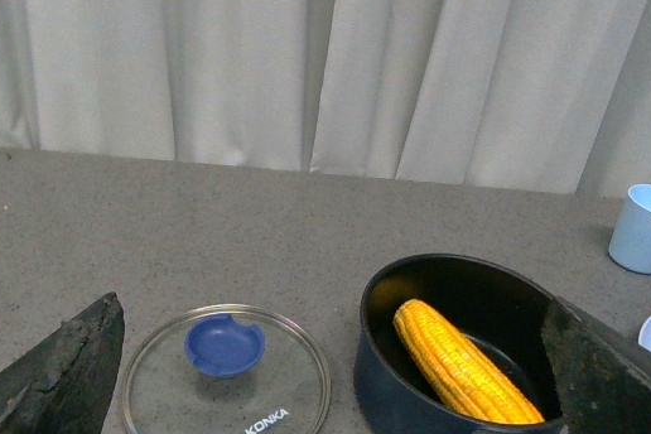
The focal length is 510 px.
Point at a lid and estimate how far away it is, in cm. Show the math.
Position in the image: (242, 427)
Opposite edges: (123, 394), (329, 394)
Apparent size = 329 − 123 = 206 px
Real size ≈ 16.6 cm
Distance = focal length × real size ÷ apparent size = 510 × 16.6 ÷ 206 = 41.1 cm
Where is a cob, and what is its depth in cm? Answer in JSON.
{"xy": [469, 385], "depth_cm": 35.7}
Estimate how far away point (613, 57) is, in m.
0.62
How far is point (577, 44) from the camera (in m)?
0.61
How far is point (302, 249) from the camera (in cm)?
58.1
